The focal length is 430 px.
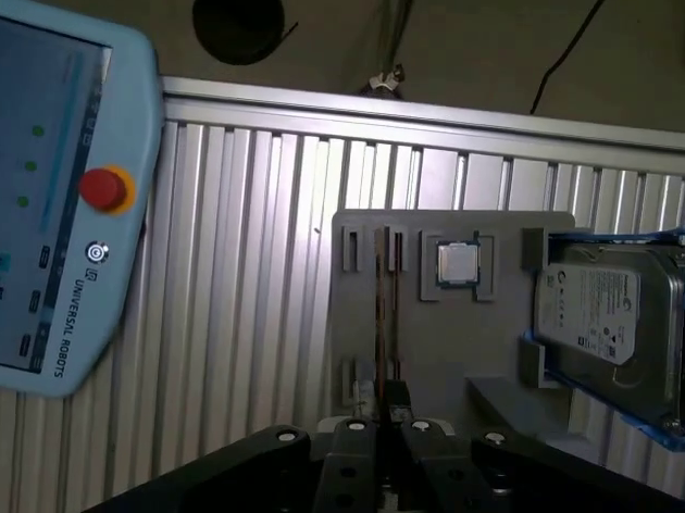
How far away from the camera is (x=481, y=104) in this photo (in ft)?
3.85

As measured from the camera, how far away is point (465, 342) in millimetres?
364

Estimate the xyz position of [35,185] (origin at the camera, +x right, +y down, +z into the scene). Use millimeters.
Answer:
(-236, -55, 328)

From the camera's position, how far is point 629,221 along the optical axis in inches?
14.58

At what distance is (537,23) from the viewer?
1.17m

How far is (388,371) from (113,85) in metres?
0.31

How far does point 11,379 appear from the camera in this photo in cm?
33.1

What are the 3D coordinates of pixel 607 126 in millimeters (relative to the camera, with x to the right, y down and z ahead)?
(225, -110, 363)

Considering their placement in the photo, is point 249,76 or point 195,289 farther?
point 249,76

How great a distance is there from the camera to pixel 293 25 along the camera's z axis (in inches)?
45.64

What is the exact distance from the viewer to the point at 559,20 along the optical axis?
3.855 feet

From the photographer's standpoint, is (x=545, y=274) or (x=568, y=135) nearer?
(x=545, y=274)

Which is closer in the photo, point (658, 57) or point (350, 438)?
point (350, 438)

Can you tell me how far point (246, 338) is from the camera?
1.200 feet

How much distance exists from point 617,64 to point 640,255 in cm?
122.9

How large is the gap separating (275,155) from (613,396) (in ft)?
0.98

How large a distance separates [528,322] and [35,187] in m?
0.41

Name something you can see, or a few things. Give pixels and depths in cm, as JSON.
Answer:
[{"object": "grey tray", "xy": [460, 334], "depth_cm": 36.3}, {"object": "hard drive", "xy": [608, 311], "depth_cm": 26.9}, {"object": "slatted table", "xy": [244, 270], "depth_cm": 36.4}, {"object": "teach pendant", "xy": [58, 203], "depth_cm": 32.8}]
